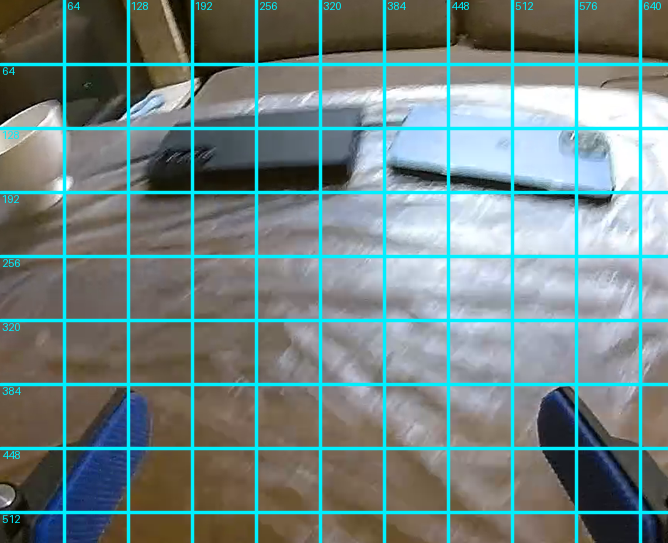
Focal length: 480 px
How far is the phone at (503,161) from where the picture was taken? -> approximately 10.9 inches
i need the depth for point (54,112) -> approximately 12.8 inches
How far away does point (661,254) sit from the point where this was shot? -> approximately 8.5 inches
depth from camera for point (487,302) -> approximately 8.6 inches
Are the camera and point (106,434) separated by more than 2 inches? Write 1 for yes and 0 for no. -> 1
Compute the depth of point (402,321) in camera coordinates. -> approximately 8.7 inches
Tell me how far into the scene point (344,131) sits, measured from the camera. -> approximately 12.2 inches
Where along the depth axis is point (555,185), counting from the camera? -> approximately 10.1 inches
